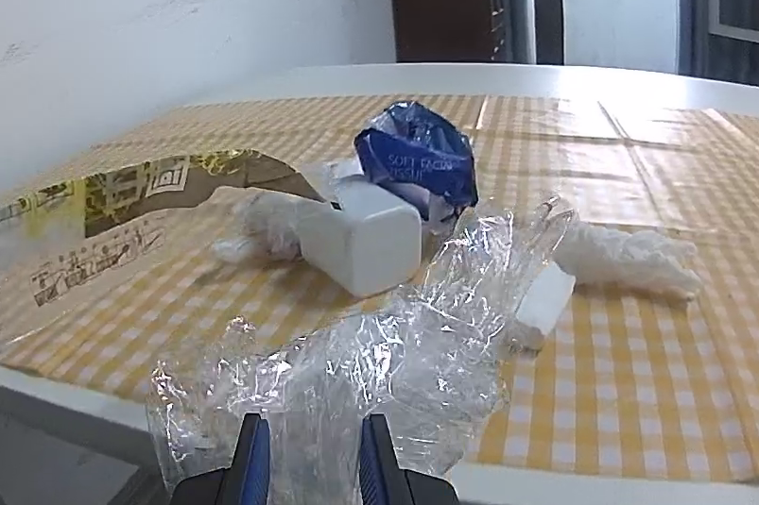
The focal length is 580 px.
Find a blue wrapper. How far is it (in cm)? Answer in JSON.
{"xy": [412, 153], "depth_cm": 37.2}
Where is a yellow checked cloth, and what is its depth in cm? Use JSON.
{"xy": [685, 387], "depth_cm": 24.7}
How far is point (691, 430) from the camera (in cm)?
22.2
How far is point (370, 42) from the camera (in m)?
2.13
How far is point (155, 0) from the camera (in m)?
1.02
